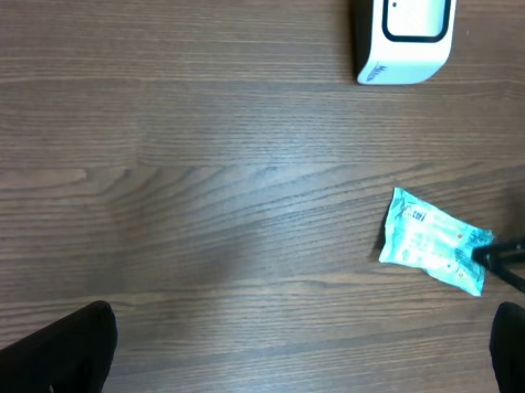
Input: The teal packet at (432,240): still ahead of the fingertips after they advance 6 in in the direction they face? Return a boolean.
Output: True
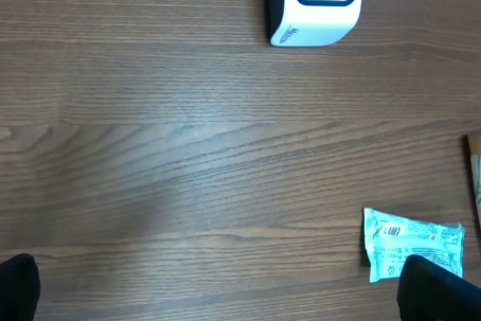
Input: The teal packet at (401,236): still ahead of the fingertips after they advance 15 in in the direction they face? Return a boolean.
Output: False
